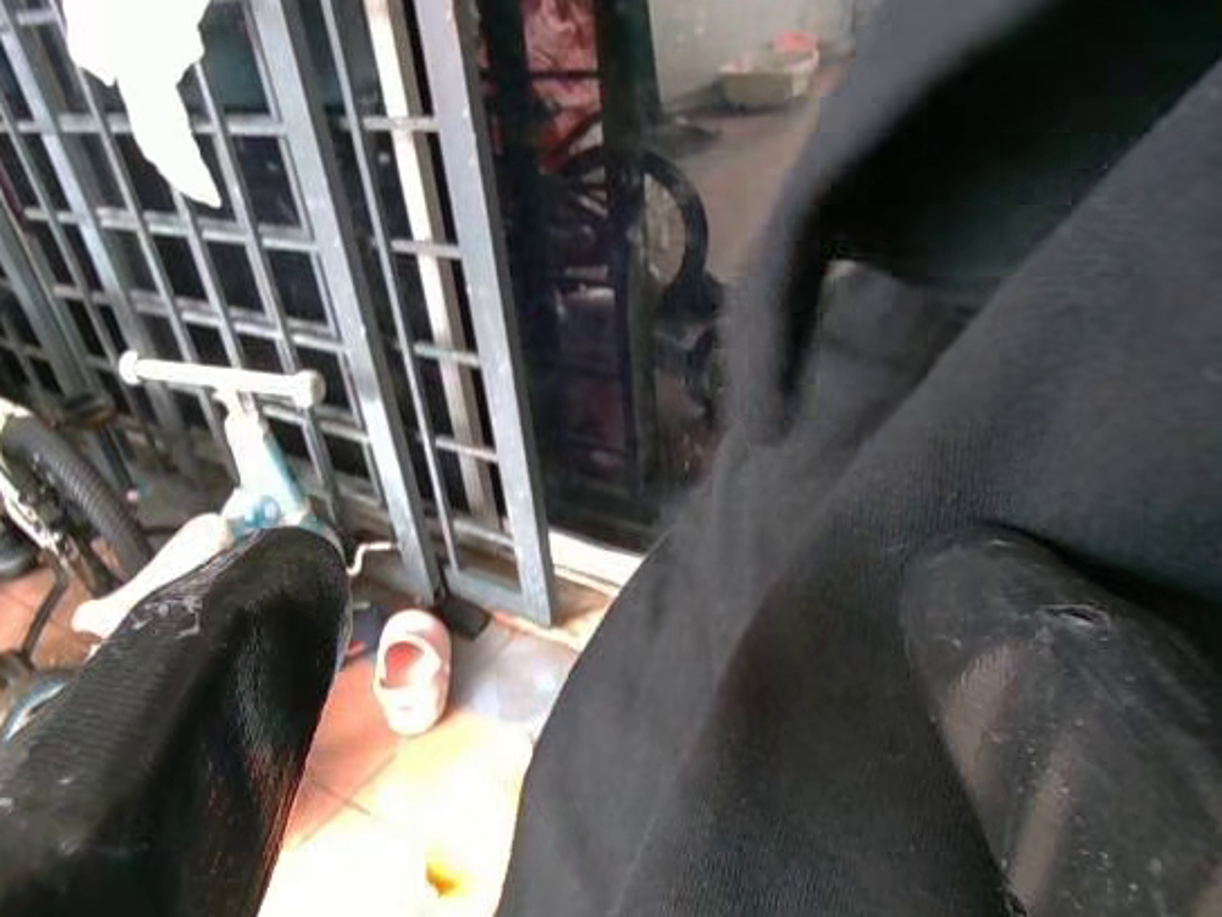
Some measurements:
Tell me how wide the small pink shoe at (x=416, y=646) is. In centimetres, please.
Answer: 9.1 cm.
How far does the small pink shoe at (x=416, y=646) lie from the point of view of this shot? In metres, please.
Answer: 1.149 m.
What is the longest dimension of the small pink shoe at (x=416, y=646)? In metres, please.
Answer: 0.154 m.
